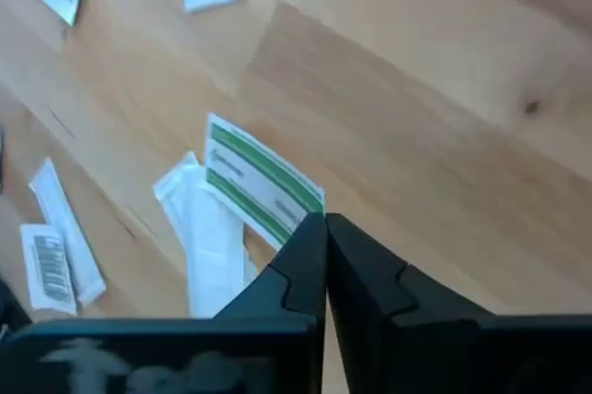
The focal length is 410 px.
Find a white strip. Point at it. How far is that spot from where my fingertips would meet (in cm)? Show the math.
Where the fingertips would meet: pixel (332, 235), depth ≈ 10.9 cm
White strip: pixel (47, 187), depth ≈ 25.4 cm
Ahead = object depth − fingertip depth = 25.4 − 10.9 = 14.5 cm
Right of the fingertips ≈ -16.5 cm
Down from the fingertips ≈ -0.5 cm
Distance = √(ahead² + right² + down²) = √(14.5² + (-16.5)² + (-0.5)²) = 22.0 cm
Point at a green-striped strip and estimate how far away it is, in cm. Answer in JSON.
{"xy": [289, 182], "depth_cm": 16.0}
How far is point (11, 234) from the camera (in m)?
0.286
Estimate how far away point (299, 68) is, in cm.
15.2
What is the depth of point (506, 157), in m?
0.120
